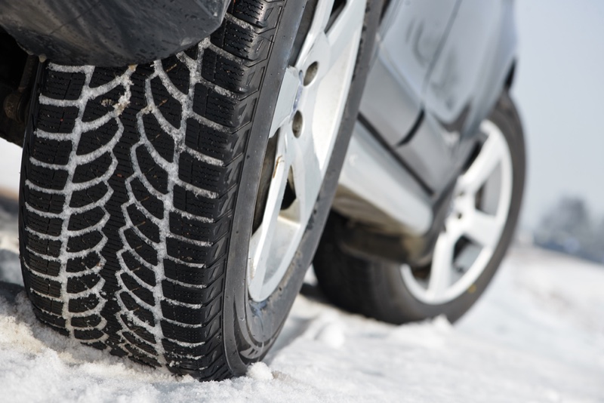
**For this image, is the wheel rim at 469,225 less than 4m away from the camera?**
Yes

**From the winter tire at 454,244, how far is the black rubber tire at 387,277? (Unit: m) Roughly is fine. Digits only.**
0.2

**Out of the black rubber tire at 387,277 and the spot at 106,258, which is closer in?**
spot at 106,258

**How far away from the viewer does the spot at 82,44 sit? (Unit: m) Roughly is fine. Digits only.**
1.2

**Is the gap between the camera and the spot at 159,114 smaller than 3m?**
Yes

**For this image, determine the depth of the winter tire at 454,244. (Unit: m) Roughly is fine. Digits only.**
2.3

**Distance, the wheel rim at 469,225 to the spot at 203,16? (Unit: m) Roughly is fine. Digits only.**
1.3

**what depth is the spot at 203,16 at
(Unit: m) Roughly is fine. Digits only.**
1.2

